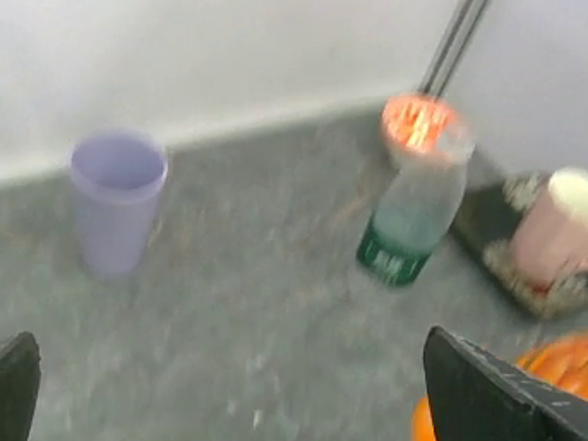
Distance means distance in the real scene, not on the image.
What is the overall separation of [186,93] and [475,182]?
40.0cm

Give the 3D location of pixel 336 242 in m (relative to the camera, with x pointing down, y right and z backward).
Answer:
(0.026, 0.047, -0.771)

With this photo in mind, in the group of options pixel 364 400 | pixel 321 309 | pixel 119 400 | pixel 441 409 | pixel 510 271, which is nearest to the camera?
pixel 441 409

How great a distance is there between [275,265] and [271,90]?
0.893 feet

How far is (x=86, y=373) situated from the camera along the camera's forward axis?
578 millimetres

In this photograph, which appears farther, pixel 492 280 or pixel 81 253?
pixel 492 280

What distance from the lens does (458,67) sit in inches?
40.57

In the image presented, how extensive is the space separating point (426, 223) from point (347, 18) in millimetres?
367

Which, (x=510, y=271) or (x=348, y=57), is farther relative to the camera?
(x=348, y=57)

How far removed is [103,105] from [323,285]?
1.040 ft

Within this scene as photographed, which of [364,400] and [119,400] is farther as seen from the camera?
[364,400]

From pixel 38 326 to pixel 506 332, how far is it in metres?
0.49

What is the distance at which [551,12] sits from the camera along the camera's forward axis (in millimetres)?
891

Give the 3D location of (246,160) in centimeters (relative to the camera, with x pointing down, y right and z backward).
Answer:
(-7.3, -6.0, -83.0)

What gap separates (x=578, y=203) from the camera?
29.70 inches

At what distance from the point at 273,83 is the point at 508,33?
0.33 meters

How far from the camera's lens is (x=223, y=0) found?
2.445ft

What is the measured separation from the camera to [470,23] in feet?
3.22

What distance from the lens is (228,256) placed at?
71.7 centimetres

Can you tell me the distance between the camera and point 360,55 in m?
0.94

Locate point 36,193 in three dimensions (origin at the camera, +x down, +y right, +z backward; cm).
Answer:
(-3.0, -27.8, -70.8)

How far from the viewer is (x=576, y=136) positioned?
89.8 centimetres

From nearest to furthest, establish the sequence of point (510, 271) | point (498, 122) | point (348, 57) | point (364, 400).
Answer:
point (364, 400)
point (510, 271)
point (348, 57)
point (498, 122)
